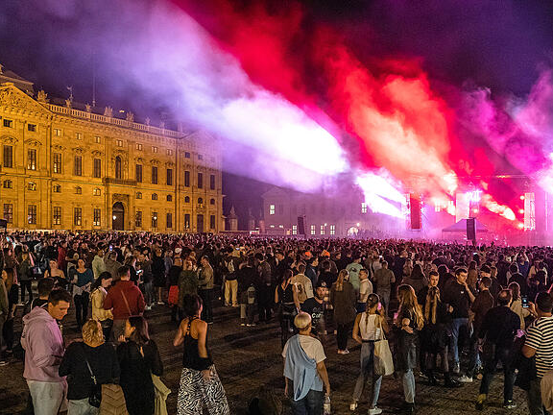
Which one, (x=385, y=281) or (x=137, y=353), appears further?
(x=385, y=281)

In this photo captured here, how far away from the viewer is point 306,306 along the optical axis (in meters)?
9.73

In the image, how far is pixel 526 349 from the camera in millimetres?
5551

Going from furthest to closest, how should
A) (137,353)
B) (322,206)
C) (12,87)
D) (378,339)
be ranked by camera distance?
(322,206), (12,87), (378,339), (137,353)

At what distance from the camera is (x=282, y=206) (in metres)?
72.9

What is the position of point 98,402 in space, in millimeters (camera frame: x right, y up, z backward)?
(-1661, -1828, -4902)

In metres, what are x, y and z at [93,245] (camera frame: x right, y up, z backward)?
(-7.16, -1.49, -20.59)

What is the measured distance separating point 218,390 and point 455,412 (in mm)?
3299

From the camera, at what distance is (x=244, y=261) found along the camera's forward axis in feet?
48.7

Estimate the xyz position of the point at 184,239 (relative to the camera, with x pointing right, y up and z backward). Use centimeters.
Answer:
(-570, -201, -3240)

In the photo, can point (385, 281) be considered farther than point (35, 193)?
No

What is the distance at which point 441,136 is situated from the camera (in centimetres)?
5759

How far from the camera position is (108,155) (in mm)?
63152

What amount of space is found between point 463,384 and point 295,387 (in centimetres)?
402

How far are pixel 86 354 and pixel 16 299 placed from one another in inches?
228

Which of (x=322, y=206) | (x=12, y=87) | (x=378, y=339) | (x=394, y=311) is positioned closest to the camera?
(x=378, y=339)

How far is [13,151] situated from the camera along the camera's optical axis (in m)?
53.4

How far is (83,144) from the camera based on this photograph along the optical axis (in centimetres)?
6025

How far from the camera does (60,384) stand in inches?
207

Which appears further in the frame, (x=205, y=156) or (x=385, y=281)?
(x=205, y=156)

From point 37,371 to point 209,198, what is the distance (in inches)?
2793

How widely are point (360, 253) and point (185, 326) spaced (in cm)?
1248

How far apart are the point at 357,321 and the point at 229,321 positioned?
7326 millimetres
